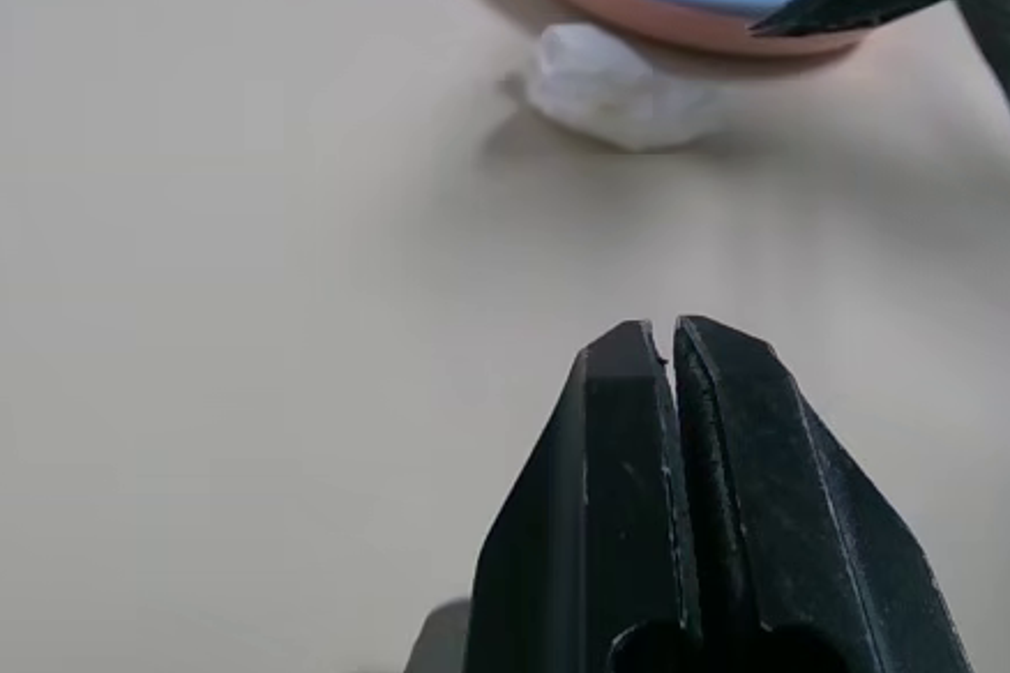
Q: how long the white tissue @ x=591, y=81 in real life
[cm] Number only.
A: 7
